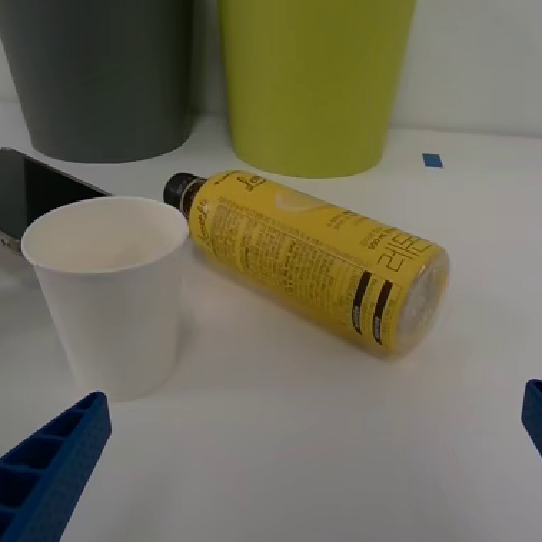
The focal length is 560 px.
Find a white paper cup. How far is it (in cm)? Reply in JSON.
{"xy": [112, 288], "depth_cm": 23.5}
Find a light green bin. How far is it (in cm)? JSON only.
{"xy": [315, 27], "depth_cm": 45.6}
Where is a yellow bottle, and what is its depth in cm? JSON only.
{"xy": [375, 285], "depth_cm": 28.9}
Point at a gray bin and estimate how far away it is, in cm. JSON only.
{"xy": [93, 17], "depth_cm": 45.5}
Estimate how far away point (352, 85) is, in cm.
49.2
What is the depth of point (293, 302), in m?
0.334
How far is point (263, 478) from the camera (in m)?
0.246
